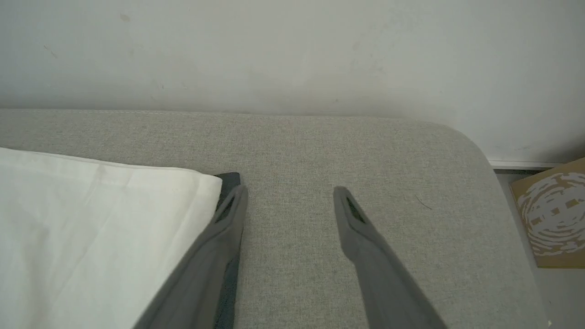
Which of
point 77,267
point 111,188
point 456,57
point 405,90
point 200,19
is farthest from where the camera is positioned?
point 405,90

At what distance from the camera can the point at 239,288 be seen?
0.566ft

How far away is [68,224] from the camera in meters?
0.18

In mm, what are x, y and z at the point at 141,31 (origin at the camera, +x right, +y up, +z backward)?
(-166, 147, -244)

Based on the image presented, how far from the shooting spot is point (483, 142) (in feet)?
1.62

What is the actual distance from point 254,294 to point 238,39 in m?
0.26

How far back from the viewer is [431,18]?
0.23 meters

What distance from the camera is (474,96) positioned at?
346 mm

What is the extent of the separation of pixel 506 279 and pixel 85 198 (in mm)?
394

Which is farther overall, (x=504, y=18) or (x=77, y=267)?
(x=504, y=18)

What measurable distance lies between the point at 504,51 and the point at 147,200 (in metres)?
0.43

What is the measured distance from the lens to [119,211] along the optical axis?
18.8 centimetres

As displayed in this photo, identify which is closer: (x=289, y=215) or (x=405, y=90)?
(x=289, y=215)

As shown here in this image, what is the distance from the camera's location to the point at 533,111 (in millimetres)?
384

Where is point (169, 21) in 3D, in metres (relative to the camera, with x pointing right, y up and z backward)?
(-0.128, 0.151, -0.233)

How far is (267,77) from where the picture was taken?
0.31m

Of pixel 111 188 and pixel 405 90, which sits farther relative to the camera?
pixel 405 90

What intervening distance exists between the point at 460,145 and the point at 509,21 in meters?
0.14

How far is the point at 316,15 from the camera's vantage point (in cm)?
22.9

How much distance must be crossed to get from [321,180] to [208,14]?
20.6 centimetres

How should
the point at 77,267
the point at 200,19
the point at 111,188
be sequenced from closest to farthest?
the point at 77,267, the point at 111,188, the point at 200,19

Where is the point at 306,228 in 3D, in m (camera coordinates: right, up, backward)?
(0.014, -0.057, -0.199)

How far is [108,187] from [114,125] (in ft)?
0.28
